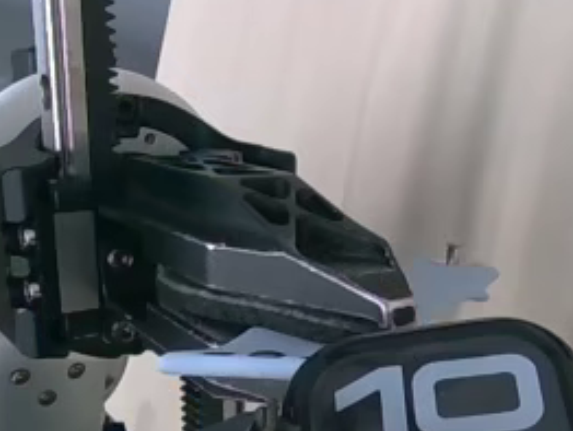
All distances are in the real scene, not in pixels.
distance from the point at column 386, row 276 to the point at column 246, row 12? Use a full sentence.
Answer:
Measured in 3D, the distance from the point at column 386, row 276 to the point at column 246, row 12 is 0.440 meters.
Of the point at column 99, row 123 and the point at column 246, row 12, which lies nearer to the camera? Use a full sentence.
Answer:
Checking the point at column 99, row 123 against the point at column 246, row 12, the one with less depth is the point at column 99, row 123.
Distance of the point at column 539, row 3 from the lens? Use a full sentence.
Answer:
Measured from the camera, the point at column 539, row 3 is 0.262 meters away.
what is distance of the point at column 106, row 278 to the camera
Use a full sentence.
Answer:
The photo places the point at column 106, row 278 at a depth of 0.154 meters.
Where along the depth axis is the point at column 495, row 68, counting from the camera? Use a full sentence.
Answer:
The estimated depth of the point at column 495, row 68 from the camera is 0.274 meters.
Identify whichever of the point at column 386, row 276 and the point at column 162, row 136 lies farther from the camera. Use a full sentence.
Answer:
Of the pair the point at column 386, row 276 and the point at column 162, row 136, the one farther out is the point at column 162, row 136.
Can you estimate how far the point at column 539, row 3 is from the point at column 495, row 68? Use a full sentence.
Answer:
The straight-line distance between the point at column 495, row 68 and the point at column 539, row 3 is 0.023 meters.
Could you work out the distance between the point at column 162, row 136 and the point at column 99, row 123? Use a full sentence.
Answer:
The point at column 99, row 123 lies at a distance from the point at column 162, row 136 of about 0.037 meters.
